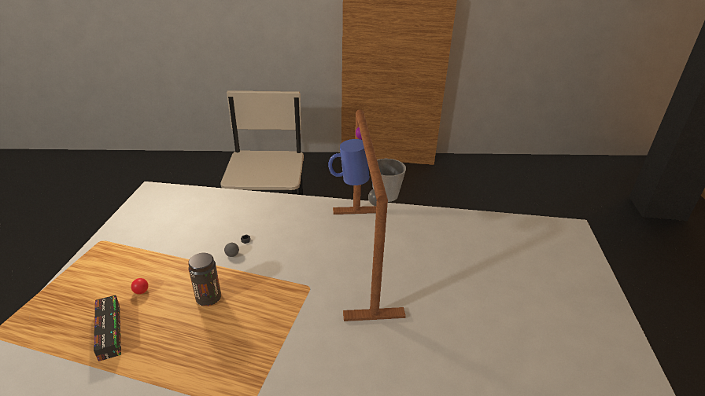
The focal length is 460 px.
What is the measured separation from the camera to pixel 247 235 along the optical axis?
56.90 inches

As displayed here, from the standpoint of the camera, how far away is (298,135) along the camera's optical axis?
9.235 feet

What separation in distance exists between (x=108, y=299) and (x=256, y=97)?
1.73 metres

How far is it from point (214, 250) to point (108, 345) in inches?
16.26

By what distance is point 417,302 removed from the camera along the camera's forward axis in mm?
1243

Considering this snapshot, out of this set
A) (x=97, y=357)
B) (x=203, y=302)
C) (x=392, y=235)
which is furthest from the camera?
(x=392, y=235)

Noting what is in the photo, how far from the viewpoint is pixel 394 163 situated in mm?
1212

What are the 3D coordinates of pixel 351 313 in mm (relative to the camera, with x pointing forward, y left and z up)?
(1190, 3, -299)

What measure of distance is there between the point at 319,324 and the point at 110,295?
569mm

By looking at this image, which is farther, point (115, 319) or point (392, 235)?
point (392, 235)

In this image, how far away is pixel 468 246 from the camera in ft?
4.75

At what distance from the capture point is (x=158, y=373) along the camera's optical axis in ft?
3.43

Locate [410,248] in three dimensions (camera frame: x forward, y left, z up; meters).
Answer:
(1.431, -0.179, -0.157)

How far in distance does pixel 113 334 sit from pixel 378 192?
70.3cm

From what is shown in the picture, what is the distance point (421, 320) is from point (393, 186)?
355 millimetres

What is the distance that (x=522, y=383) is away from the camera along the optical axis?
1.05 metres

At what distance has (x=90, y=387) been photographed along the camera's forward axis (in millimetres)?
1012

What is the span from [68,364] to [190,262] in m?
0.34

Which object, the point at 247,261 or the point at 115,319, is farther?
the point at 247,261

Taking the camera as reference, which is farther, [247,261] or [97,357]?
[247,261]

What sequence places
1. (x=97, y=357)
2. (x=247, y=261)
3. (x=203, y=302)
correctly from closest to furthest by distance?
(x=97, y=357) → (x=203, y=302) → (x=247, y=261)

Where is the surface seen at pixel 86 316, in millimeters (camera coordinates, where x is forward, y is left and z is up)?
(1178, 676, -302)

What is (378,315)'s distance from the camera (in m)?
1.19
